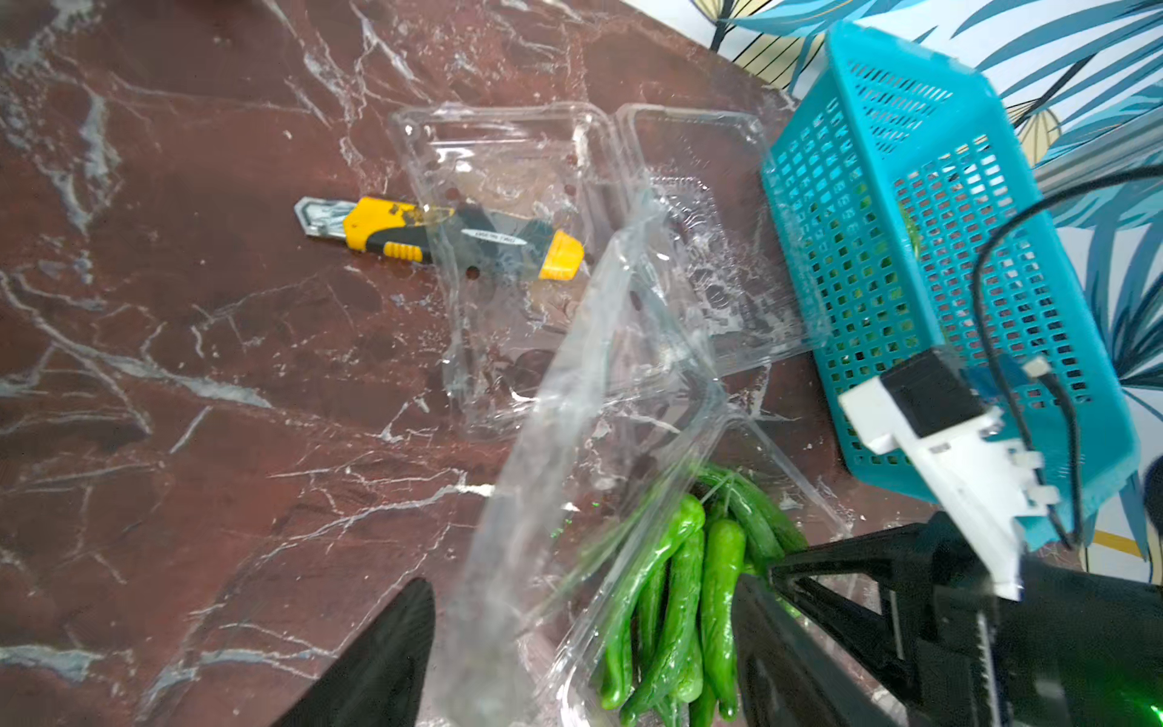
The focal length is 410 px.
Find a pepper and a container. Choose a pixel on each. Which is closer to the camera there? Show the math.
Pepper: at (688, 521), depth ≈ 23.7 cm
Container: at (696, 155), depth ≈ 35.9 cm
Compare the depths: 23.7 < 35.9
Answer: pepper
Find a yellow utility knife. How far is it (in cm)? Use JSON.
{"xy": [503, 243], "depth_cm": 24.1}
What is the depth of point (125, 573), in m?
0.163
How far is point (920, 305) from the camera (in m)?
0.258
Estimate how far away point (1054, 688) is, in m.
0.148
